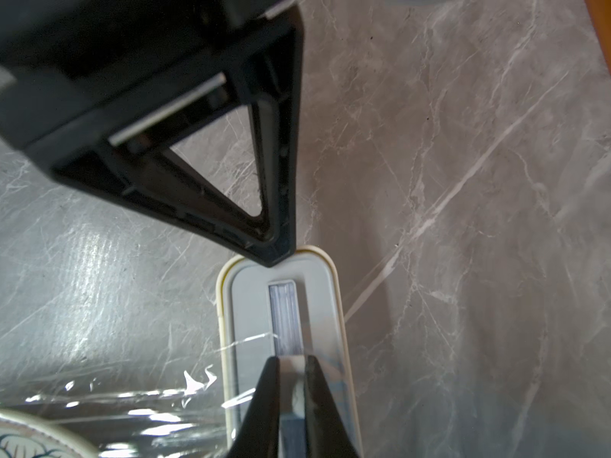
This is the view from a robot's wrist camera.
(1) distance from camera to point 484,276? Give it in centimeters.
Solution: 19.6 centimeters
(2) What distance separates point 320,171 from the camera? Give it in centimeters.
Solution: 19.3 centimeters
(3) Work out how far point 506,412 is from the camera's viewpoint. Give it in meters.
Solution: 0.178 meters
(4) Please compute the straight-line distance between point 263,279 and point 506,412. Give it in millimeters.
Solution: 187 millimeters
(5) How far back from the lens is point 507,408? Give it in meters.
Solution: 0.178 meters
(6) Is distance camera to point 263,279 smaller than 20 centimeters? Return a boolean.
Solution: True
